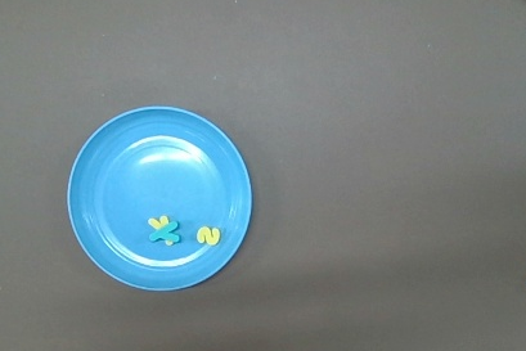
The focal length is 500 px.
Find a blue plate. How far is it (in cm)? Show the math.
Position in the image: (158, 174)
Edge pixels: (67, 198), (251, 198)
Apparent span = 251 - 67 = 184 px
Actual span: about 19.7 cm
Distance from the camera = focal length * actual span / apparent span = 500 * 19.7 / 184 = 53.5 cm
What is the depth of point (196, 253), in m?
0.550
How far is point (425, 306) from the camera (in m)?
0.561
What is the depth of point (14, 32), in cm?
54.5
